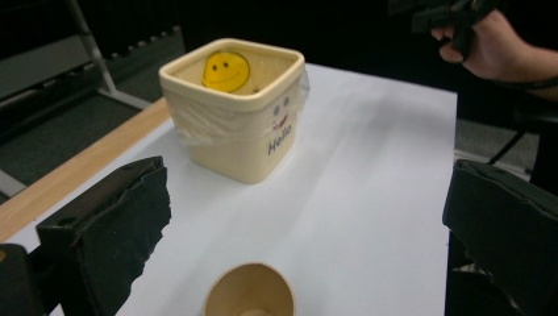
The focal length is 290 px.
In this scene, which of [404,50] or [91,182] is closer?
[91,182]

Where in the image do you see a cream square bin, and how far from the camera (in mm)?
(234, 104), 327 mm

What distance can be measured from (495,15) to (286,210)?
380 millimetres

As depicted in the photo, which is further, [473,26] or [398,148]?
[398,148]

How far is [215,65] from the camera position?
0.468 meters

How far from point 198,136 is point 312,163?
18.4 centimetres

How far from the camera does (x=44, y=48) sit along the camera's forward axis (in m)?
1.650

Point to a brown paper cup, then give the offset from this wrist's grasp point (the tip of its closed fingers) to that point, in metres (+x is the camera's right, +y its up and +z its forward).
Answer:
(248, 292), offset (-0.040, -0.129, 0.166)

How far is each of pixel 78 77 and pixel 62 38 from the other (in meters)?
0.488

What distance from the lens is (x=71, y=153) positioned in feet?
4.839

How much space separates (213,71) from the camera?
46.9 cm

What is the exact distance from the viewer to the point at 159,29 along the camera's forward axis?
238.0cm

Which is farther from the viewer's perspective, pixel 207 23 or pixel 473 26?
pixel 207 23

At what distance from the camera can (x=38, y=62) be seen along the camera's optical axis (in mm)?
1662

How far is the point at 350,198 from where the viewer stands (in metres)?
0.408

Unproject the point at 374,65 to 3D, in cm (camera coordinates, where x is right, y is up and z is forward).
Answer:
(29.2, 28.6, 87.3)

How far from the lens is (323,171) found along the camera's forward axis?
0.448m

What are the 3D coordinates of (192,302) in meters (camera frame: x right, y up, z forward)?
(-0.092, -0.154, 0.304)

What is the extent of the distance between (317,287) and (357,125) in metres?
0.320
